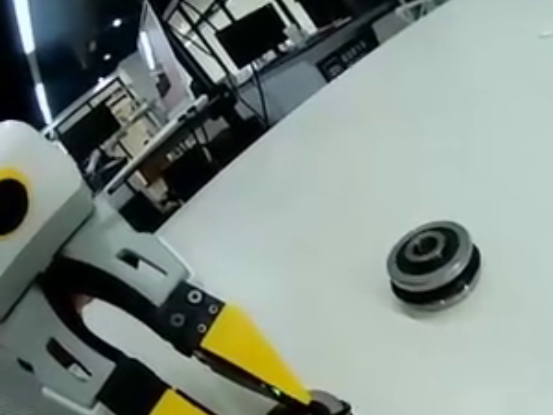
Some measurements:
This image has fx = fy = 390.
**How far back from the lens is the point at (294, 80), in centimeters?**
219.5 cm

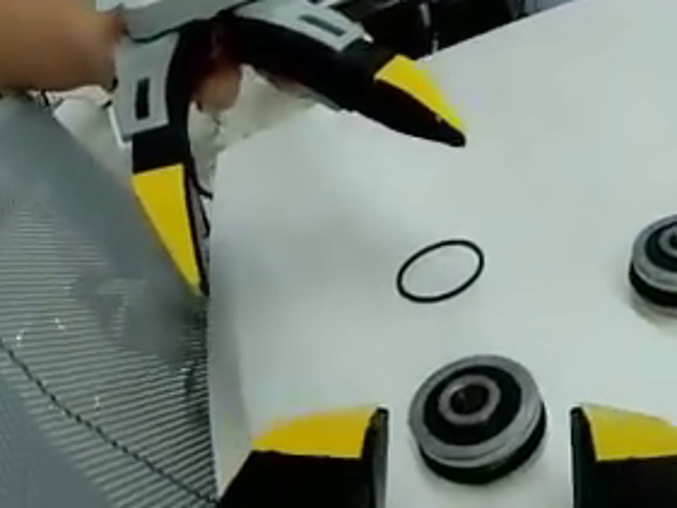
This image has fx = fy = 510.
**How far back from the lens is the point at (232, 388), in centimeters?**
23.3 cm

